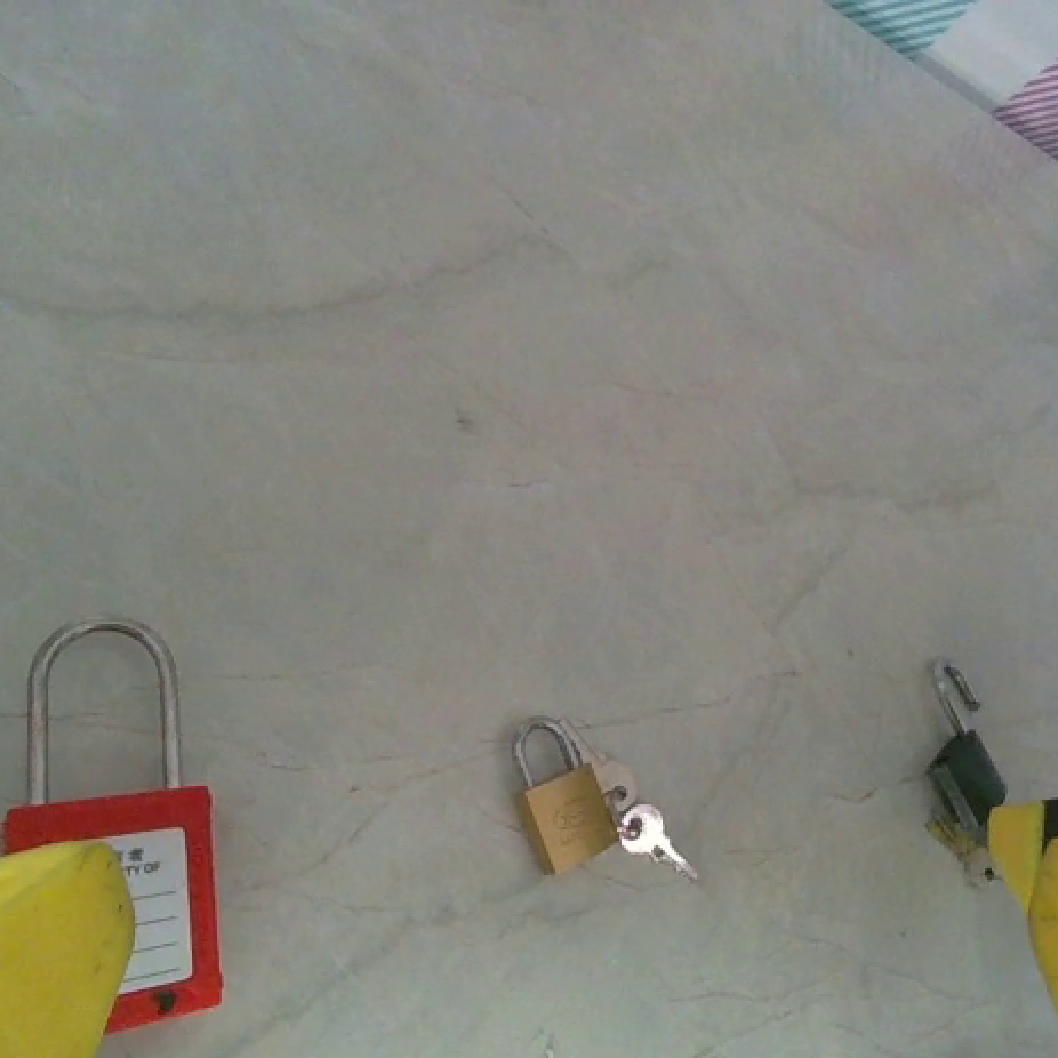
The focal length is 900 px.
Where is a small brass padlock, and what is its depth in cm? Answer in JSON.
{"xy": [567, 816], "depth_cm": 25.3}
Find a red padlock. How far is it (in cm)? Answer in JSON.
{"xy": [161, 835], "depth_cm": 18.6}
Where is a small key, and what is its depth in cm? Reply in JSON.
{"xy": [643, 828], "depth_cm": 27.3}
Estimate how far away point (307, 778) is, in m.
0.227
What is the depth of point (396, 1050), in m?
0.217
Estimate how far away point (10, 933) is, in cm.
7.5
